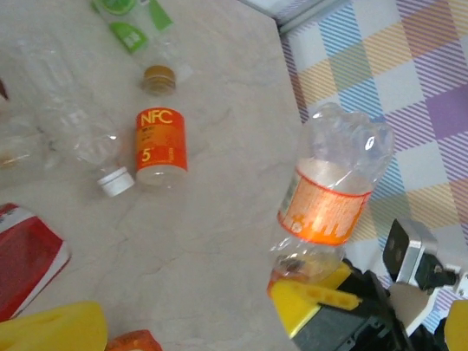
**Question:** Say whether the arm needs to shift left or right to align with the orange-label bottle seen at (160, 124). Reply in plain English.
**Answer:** Left, as far as I can tell.

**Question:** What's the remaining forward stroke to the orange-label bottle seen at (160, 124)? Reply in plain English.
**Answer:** Around 32.0 centimeters forward.

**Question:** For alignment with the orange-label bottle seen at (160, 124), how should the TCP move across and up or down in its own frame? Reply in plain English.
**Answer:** Go 12.9 centimeters left and 3.2 centimeters down.

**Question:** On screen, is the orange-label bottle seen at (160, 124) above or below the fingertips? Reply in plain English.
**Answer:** The orange-label bottle seen at (160, 124) appears above the fingertips in the picture.

